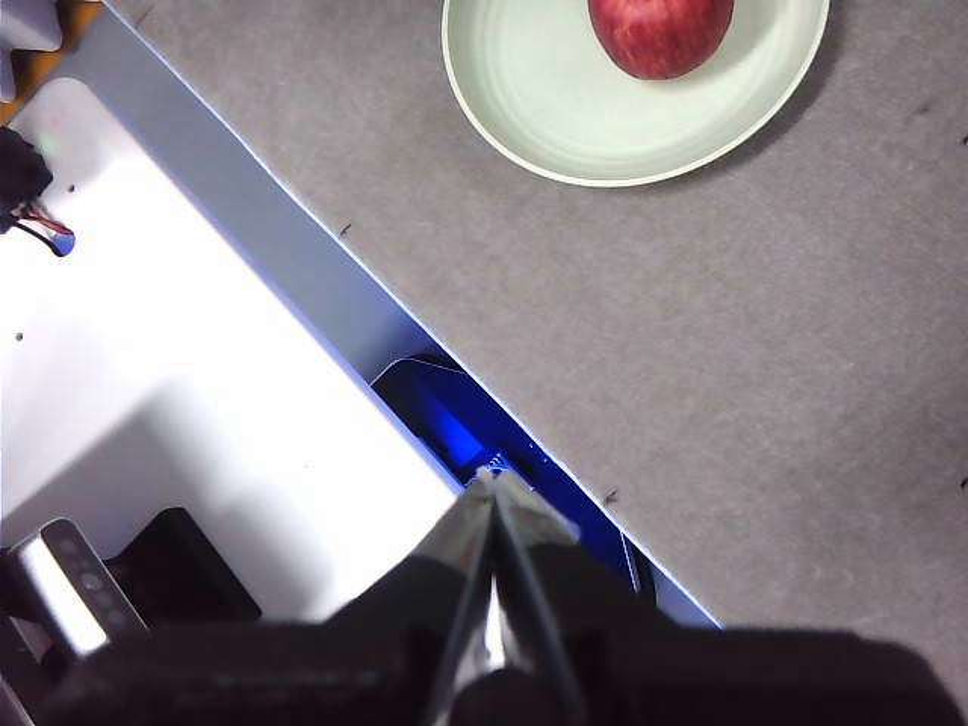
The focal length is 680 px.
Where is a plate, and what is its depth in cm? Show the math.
Position in the image: (560, 106)
Edges: (454, 93), (791, 93)
Size in pixels = 791 - 454 = 337 px
True size: about 17.5 cm
Distance from the camera = focal length * true size / size in pixels = 680 * 17.5 / 337 = 35.3 cm
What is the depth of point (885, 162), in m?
0.344
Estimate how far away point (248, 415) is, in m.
0.406
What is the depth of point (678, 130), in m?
0.367
